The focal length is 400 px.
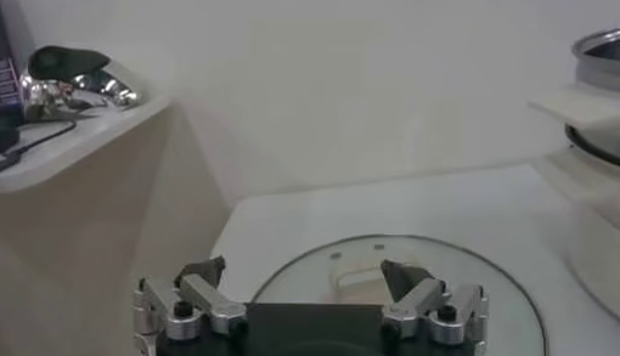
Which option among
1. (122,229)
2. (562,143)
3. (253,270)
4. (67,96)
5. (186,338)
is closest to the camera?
(186,338)

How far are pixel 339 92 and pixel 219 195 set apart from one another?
287mm

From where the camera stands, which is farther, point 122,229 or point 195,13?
point 122,229

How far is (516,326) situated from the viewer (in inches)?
14.52

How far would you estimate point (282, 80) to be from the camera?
25.12 inches

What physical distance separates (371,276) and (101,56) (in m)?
0.521

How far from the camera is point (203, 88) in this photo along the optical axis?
0.654m

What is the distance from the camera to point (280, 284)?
470mm

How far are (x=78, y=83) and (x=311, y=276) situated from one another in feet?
1.498

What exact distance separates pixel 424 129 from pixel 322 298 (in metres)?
0.343

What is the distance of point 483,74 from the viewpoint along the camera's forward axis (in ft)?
1.995

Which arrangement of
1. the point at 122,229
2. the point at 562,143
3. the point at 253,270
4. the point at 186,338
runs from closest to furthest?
the point at 186,338, the point at 253,270, the point at 562,143, the point at 122,229

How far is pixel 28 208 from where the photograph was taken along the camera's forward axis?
78.1 cm

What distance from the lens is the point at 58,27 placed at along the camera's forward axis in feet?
2.079

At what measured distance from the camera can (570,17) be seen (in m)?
0.568

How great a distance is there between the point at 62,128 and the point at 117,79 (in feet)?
0.400

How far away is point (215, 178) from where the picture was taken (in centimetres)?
71.7

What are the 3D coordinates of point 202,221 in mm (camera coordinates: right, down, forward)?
(-207, 83, 758)

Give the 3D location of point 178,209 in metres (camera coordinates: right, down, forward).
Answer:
(-0.252, 0.060, 0.752)

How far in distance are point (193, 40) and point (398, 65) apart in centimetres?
32.3

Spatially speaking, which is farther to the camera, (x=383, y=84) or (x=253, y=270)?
(x=383, y=84)

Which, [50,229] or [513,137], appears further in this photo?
[50,229]

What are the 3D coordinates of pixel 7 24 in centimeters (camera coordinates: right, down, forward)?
(-51.3, -25.9, 63.9)
